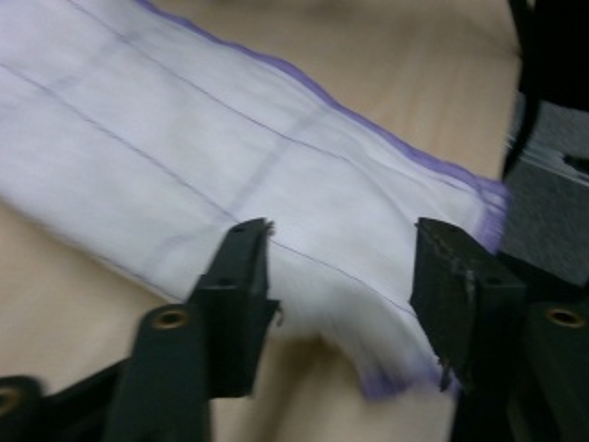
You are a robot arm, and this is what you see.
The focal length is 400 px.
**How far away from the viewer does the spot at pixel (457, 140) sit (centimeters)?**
The camera sees the spot at pixel (457, 140) at a depth of 20.3 cm.

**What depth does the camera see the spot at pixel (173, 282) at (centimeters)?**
In camera coordinates, the spot at pixel (173, 282) has a depth of 13.0 cm.

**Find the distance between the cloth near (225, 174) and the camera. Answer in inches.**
From where the picture was taken, the cloth near (225, 174) is about 6.7 in away.

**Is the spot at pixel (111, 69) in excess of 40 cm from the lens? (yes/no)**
no

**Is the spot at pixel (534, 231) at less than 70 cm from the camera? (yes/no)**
no

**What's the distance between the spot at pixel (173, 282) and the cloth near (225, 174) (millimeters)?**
As the crow flies, the spot at pixel (173, 282) to the cloth near (225, 174) is 57 mm.

